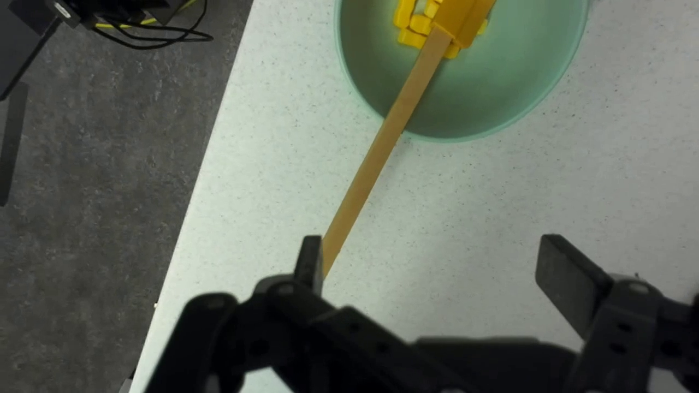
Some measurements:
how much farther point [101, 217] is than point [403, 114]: 1221 millimetres.
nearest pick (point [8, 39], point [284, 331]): Point [284, 331].
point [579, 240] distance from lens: 453 millimetres.
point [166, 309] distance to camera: 507 millimetres.
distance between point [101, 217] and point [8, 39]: 1221 millimetres.
